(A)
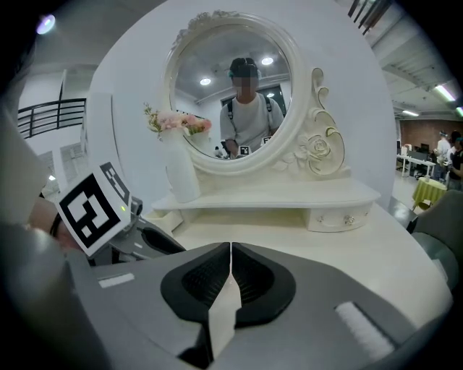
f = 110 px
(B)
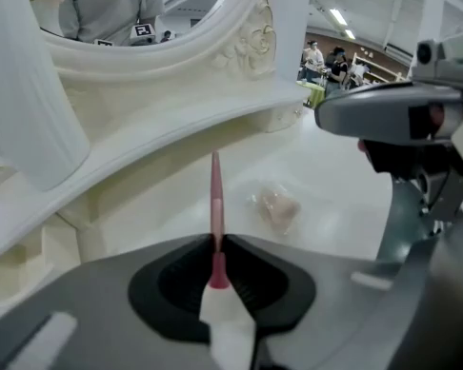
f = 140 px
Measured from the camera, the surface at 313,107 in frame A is 0.213 meters away.
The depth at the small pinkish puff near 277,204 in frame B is 0.196 meters.
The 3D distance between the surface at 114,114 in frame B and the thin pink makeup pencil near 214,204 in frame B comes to 0.211 meters.
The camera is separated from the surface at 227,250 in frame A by 0.097 meters.
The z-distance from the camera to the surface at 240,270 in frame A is 0.082 meters.
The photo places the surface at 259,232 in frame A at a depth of 0.278 meters.
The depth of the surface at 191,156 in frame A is 0.371 meters.
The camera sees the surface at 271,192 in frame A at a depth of 0.283 meters.
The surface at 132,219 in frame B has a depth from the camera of 0.175 meters.
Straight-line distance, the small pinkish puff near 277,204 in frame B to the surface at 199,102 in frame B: 0.204 meters.
